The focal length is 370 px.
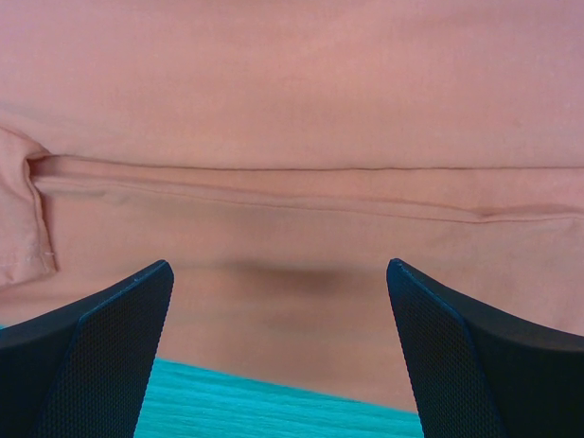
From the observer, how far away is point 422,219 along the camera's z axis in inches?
7.59

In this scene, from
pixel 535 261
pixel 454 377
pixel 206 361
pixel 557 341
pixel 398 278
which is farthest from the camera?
pixel 206 361

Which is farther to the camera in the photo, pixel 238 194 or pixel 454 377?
pixel 238 194

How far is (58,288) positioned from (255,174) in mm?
134

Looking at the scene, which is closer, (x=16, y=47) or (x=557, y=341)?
(x=557, y=341)

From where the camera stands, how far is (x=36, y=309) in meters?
0.218

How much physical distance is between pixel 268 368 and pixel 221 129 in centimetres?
13.5

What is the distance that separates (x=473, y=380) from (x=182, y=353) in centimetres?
17.4

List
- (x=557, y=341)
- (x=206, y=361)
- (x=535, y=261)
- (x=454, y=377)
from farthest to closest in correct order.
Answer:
(x=206, y=361), (x=535, y=261), (x=454, y=377), (x=557, y=341)

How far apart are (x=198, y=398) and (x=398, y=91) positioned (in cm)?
20.3

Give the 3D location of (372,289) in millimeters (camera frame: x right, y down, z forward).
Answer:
(43, 38, 199)

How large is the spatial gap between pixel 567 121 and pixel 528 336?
0.158 metres

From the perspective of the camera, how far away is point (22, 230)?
8.20 inches

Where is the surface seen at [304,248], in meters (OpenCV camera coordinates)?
(0.007, 0.016, 0.200)

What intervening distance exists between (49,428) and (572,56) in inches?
9.64

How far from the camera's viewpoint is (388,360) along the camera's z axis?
0.203 meters

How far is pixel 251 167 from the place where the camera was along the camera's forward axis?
0.198 metres

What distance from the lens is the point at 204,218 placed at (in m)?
0.203

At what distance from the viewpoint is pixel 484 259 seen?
0.192m

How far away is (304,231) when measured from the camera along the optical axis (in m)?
0.199

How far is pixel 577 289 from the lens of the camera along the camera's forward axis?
0.190m

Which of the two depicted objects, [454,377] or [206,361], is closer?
[454,377]

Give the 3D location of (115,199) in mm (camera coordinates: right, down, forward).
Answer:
(-98, -11, 205)
